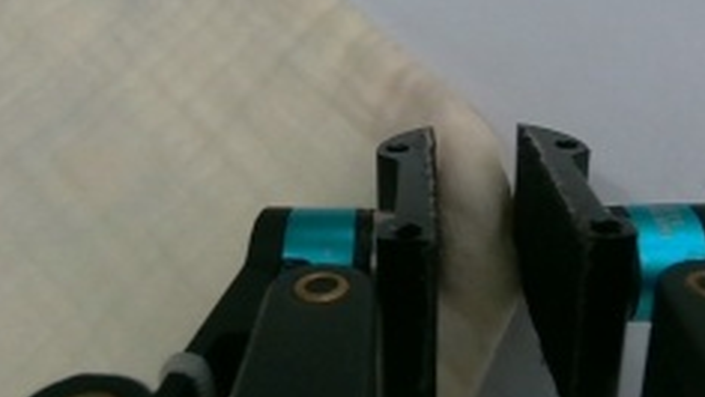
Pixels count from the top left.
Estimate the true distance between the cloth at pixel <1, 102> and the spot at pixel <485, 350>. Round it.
12 cm
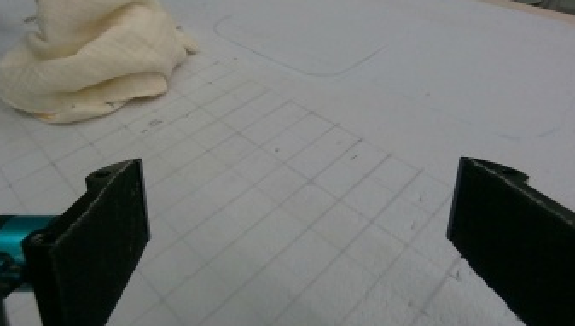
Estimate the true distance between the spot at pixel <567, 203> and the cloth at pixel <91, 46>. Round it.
28 cm
